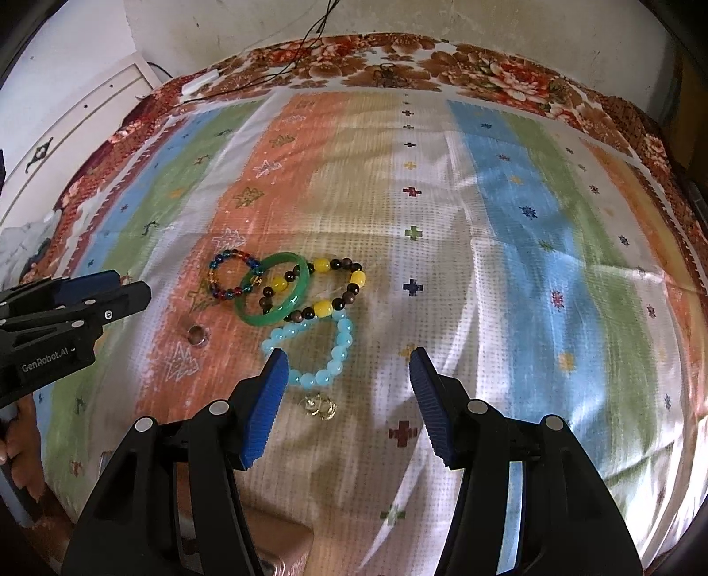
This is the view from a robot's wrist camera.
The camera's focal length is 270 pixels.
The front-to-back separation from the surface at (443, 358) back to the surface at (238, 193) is 4.6 inches.
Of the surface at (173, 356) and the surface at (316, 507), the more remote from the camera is the surface at (173, 356).
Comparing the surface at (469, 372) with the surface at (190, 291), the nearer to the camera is the surface at (469, 372).
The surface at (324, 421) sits 6.8 inches from the camera.
